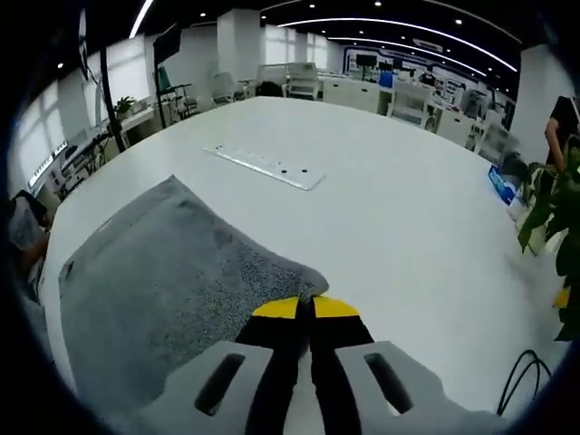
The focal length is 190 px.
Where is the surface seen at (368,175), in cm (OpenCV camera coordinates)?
(11.8, -6.4, 31.5)

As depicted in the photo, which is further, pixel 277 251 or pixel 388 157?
pixel 388 157

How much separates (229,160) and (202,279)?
0.266 m

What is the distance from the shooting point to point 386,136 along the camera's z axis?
0.478 metres

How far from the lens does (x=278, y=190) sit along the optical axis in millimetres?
280

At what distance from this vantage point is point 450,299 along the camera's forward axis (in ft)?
0.482

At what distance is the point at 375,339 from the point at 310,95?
110.32 inches

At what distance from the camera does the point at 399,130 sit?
0.534 m

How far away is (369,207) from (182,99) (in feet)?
8.062

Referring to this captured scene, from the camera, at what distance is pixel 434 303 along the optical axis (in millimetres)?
148

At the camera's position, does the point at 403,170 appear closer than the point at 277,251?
No

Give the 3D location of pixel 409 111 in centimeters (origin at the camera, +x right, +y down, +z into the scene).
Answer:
(127.1, -117.6, 176.4)

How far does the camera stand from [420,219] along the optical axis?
0.237 m

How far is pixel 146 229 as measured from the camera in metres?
0.193

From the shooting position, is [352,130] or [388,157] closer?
[388,157]

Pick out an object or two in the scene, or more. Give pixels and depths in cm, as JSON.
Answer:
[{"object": "white desk", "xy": [400, 227], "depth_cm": 22.8}]

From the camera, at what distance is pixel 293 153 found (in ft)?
1.215

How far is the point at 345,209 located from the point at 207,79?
206.09 inches
